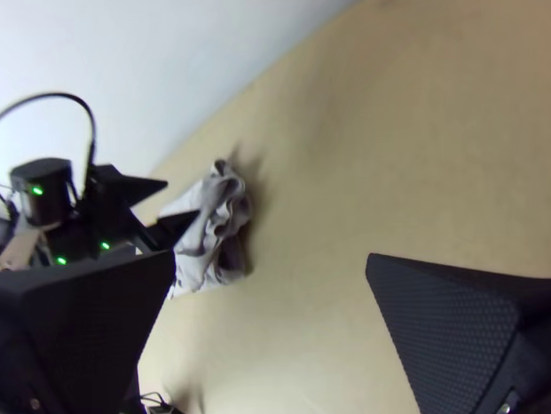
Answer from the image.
the spot at (93, 86) or the spot at (149, 306) nearer to camera
=> The spot at (149, 306).
Who is nearer to the camera, the spot at (106, 70) or the spot at (259, 354)?
=> The spot at (259, 354).
Tell me how far into the scene the spot at (150, 154) sits, measured from the camera. Roughly is fine.
=> Approximately 0.79m.
Pick the nearer of the spot at (340, 219) and the spot at (145, 107).
=> The spot at (340, 219).
